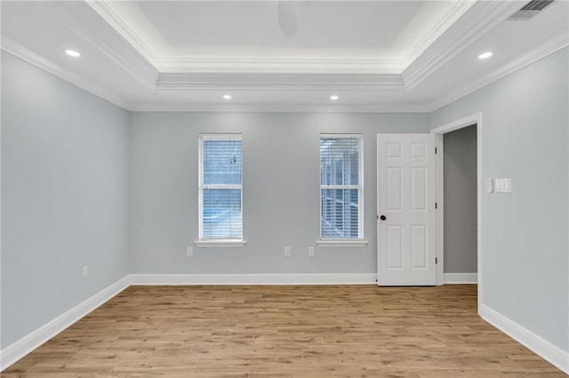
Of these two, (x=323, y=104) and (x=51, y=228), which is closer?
(x=51, y=228)

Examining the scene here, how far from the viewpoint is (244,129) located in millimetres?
4023

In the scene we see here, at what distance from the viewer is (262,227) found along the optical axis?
403 cm

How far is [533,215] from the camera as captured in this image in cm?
242

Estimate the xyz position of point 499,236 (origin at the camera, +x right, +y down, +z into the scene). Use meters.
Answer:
(2.12, 0.47, 2.81)

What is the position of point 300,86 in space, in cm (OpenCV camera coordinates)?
(19, -121, 334)

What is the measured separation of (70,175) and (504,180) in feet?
14.0

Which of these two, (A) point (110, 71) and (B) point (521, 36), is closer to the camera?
(B) point (521, 36)

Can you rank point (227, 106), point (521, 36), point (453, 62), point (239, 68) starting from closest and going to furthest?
point (521, 36)
point (453, 62)
point (239, 68)
point (227, 106)

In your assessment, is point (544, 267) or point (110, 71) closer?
point (544, 267)

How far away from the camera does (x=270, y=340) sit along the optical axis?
2562mm

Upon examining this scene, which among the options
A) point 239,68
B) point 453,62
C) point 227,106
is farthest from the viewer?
point 227,106

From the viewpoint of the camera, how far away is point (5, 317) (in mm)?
2182

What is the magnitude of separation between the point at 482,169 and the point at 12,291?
4.45m

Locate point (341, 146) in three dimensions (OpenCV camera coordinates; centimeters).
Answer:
(83, -61, 414)

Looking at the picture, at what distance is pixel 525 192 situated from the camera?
8.20 feet

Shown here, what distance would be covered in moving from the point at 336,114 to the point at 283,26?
2.18m

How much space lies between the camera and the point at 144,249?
401cm

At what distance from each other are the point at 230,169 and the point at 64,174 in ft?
6.27

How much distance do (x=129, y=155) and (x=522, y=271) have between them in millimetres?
4664

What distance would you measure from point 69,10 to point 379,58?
295cm

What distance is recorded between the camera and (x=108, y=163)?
138 inches

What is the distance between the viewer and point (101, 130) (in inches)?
133
